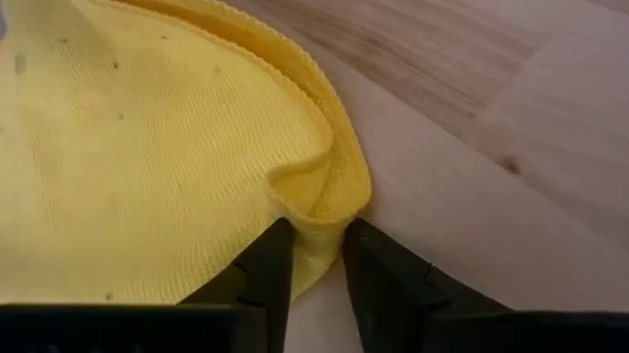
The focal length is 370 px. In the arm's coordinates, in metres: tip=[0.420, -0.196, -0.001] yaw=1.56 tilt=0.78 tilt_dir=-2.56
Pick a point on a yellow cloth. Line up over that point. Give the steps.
Yellow cloth: pixel (145, 132)
Going straight down, the gripper lands at: (321, 236)
Error right in the image ≈ -0.070 m
Error up in the image ≈ 0.044 m
Image right, in the arm's axes = (cos(yaw), sin(yaw)) = (cos(1.56), sin(1.56)) = (0.011, 1.000)
Image up, in the arm's axes = (-sin(yaw), cos(yaw)) = (-1.000, 0.011)
Move = error right × image right + error up × image up = -0.070 × (0.011, 1.000) + 0.044 × (-1.000, 0.011) = (-0.045, -0.070) m
New position = tip + move = (0.420, -0.196) + (-0.045, -0.070) = (0.375, -0.266) m
Distance to move = √((-0.045)² + (-0.070)²) = 0.083 m
Lined up before moving (within 0.02 m)? 0.083 ≥ 0.02, so no
